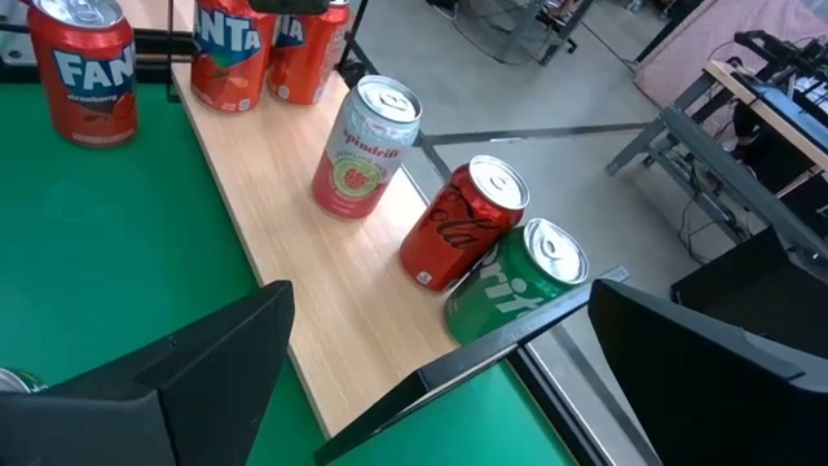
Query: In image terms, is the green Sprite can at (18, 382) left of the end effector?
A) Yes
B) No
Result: A
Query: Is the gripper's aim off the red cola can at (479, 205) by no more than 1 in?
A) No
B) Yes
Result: A
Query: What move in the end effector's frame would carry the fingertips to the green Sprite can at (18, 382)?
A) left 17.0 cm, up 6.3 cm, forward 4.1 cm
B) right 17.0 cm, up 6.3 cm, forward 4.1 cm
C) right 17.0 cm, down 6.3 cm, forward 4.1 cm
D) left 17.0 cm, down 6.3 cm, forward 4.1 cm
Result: D
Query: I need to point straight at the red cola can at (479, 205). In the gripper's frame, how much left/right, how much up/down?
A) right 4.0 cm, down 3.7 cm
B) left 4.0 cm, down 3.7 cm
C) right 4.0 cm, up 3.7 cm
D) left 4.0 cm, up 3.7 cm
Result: A
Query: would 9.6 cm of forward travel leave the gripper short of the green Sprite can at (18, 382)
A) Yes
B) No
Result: B
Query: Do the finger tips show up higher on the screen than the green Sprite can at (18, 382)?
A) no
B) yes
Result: B
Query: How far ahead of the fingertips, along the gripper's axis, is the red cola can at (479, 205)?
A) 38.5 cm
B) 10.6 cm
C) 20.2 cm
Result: C
